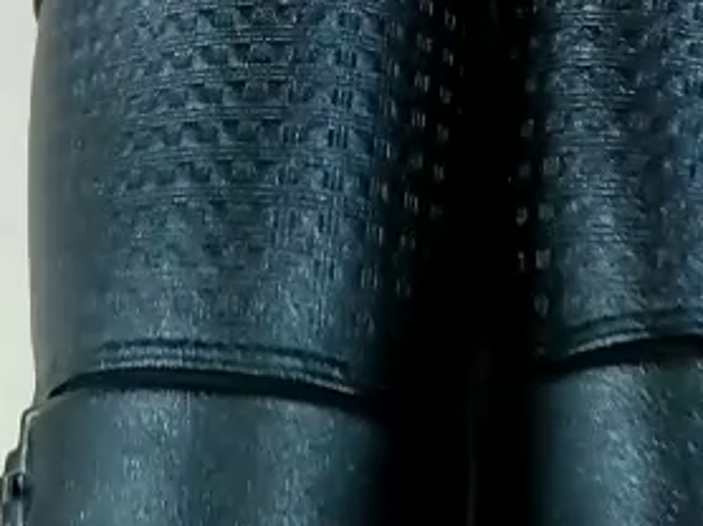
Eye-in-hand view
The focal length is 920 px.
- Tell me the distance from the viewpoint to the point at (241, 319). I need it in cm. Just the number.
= 11.3
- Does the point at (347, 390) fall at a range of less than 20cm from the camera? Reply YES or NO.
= YES
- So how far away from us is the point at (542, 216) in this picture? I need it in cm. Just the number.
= 11.6
